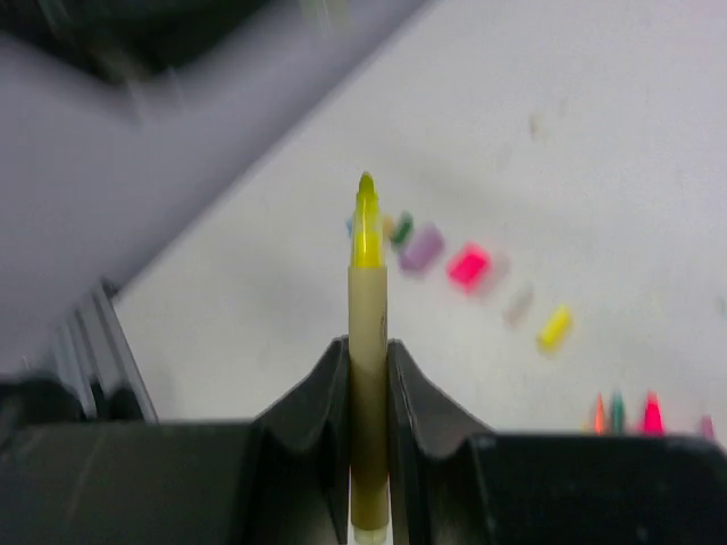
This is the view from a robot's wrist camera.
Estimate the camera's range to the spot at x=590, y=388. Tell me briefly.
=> Maybe 0.289 m.
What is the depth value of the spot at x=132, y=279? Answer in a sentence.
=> The camera is 0.623 m from the spot at x=132, y=279.
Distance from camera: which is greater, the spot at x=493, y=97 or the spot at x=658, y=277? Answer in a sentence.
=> The spot at x=493, y=97 is further.
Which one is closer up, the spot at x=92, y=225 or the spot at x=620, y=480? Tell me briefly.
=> Closer: the spot at x=620, y=480
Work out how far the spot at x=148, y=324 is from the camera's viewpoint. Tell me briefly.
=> Somewhere near 0.518 m.
